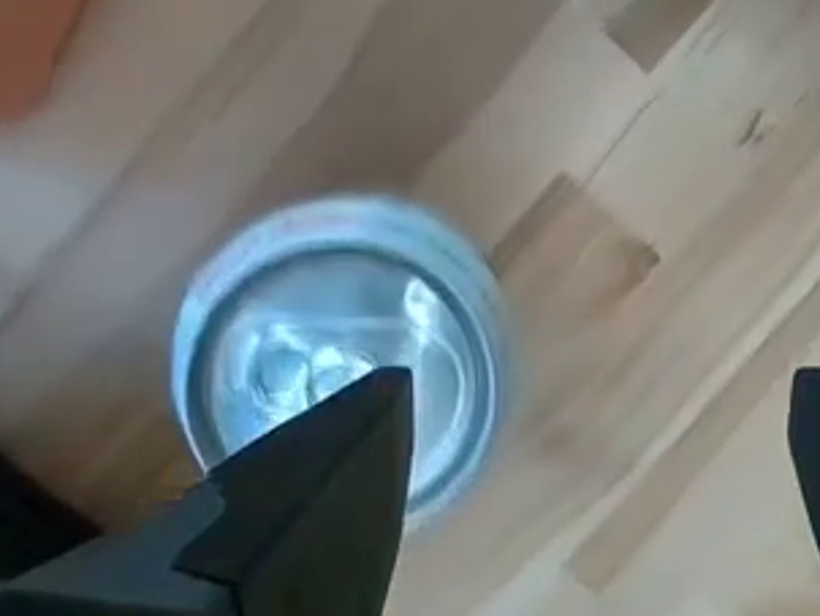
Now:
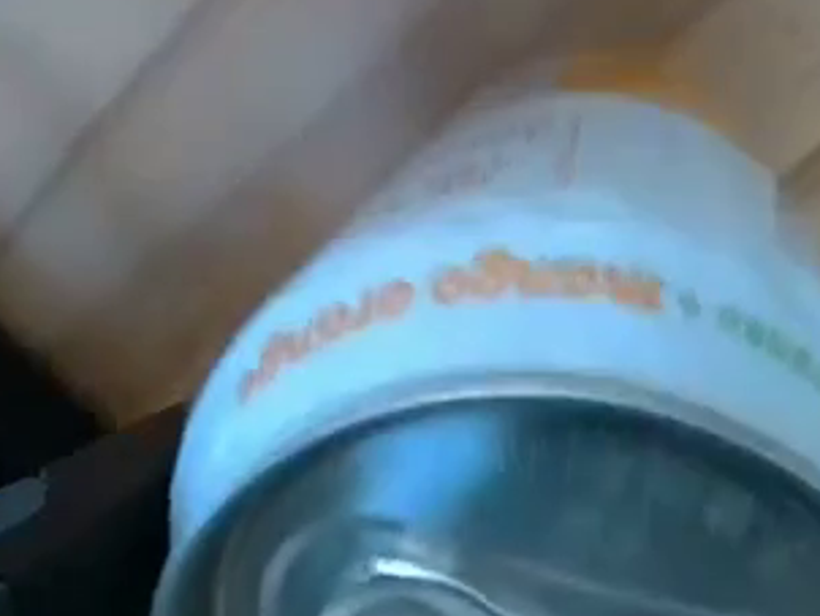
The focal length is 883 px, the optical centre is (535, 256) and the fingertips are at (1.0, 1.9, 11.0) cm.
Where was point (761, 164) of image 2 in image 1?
[483, 239]
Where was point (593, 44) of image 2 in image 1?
[370, 180]
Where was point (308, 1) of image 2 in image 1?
[187, 173]
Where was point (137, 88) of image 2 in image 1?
[69, 250]
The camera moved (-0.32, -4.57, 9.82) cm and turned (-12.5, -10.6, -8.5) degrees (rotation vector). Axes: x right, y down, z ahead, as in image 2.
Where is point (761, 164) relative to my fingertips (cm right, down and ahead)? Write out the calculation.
Match in image 1: (483, 239)
Lens distortion: small
With the camera's turn undone = (483, 239) rotated by (12.5, 10.6, 8.5) degrees = (666, 46)
Parallax in y = 46 - 164 = -118 px
Pixels from centre = 46 - 256 = -210 px
Depth = (focal length * move down - pixels from centre * move ahead) / parallax = (883 * (-4.57) - (-210) * 9.82) / (-118) = (-4035.31 - (-2062.2)) / (-118) = -1973.11 / (-118) = 16.7 cm
Right of the camera = (x - centre x) * depth / focal length = (761 - 535) * 16.7 / 883 = 4.3 cm
Down from the camera = (y - centre y) * depth / focal length = (164 - 256) * 16.7 / 883 = -1.7 cm
Offset = (right, down, depth) - fingertips = (4.3, -1.7, 16.7) - (1.0, 1.9, 11.0) = (3.3, -3.6, 5.7) cm
Would closing now pinch that exact spot? no
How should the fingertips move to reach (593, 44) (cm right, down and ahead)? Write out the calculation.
Match in image 1: (370, 180)
Lens distortion: small
With the camera's turn undone = (370, 180) rotated by (12.5, 10.6, 8.5) degrees = (560, -30)
Parallax in y = -30 - 44 = -74 px
Pixels from centre = -30 - 256 = -286 px
Depth = (focal length * move down - pixels from centre * move ahead) / parallax = (883 * (-4.57) - (-286) * 9.82) / (-74) = (-4035.31 - (-2808.52)) / (-74) = -1226.79 / (-74) = 16.6 cm
Right of the camera = (x - centre x) * depth / focal length = (593 - 535) * 16.6 / 883 = 1.1 cm
Down from the camera = (y - centre y) * depth / focal length = (44 - 256) * 16.6 / 883 = -4.0 cm
Offset = (right, down, depth) - fingertips = (1.1, -4.0, 16.6) - (1.0, 1.9, 11.0) = (0.1, -5.9, 5.6) cm
Would closing now pinch that exact spot? no
